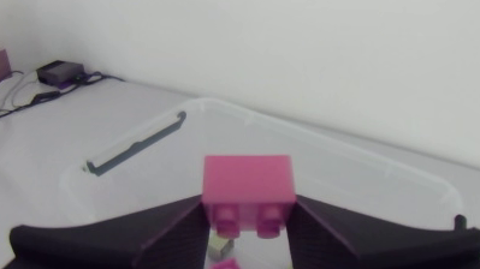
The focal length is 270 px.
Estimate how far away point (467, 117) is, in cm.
43.7
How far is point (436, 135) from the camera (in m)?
0.488
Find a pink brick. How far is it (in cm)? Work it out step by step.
Position in the image: (248, 191)
Edges: (202, 197), (295, 196)
Size in the image = √((295 − 202)² + (197 − 196)²) = 93 px
Actual size ≈ 3.3 cm
Distance from the camera = focal length × actual size / size in the image = 270 × 3.3 / 93 = 9.6 cm
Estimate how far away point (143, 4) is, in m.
0.647
